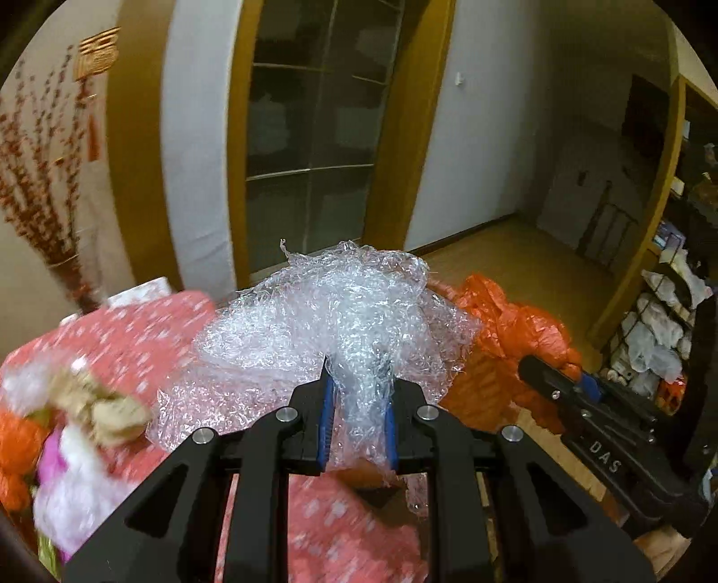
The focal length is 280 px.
**Question:** What distance separates the point at (x=312, y=180) from the camera? Answer in a sentence.
**Answer:** The point at (x=312, y=180) sits about 1.301 m away.

**Question:** What's the distance to the point at (x=540, y=271) from the camera position? Tell me briefly.
**Answer:** Around 2.152 m.

**Question:** Give me the range from the camera to the point at (x=448, y=140). Answer in a sentence.
**Answer:** The depth is 1.398 m.

**Question:** What's the camera's distance to the point at (x=196, y=322)? Answer in a sentence.
**Answer:** I'd estimate 0.268 m.

